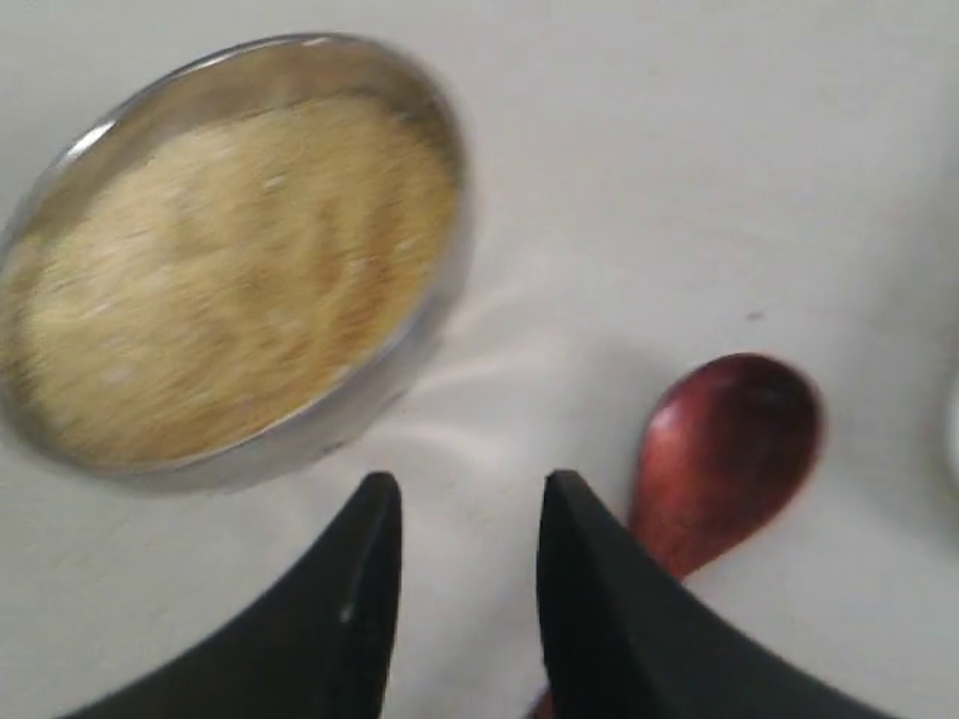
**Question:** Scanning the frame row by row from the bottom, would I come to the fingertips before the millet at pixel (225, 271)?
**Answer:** yes

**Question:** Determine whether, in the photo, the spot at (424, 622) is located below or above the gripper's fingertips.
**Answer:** below

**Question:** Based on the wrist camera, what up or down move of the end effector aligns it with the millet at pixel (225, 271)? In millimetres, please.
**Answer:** 8 up

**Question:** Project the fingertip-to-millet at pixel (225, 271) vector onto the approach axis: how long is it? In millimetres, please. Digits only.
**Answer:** 119

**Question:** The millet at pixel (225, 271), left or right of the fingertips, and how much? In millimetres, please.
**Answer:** 75 to the left

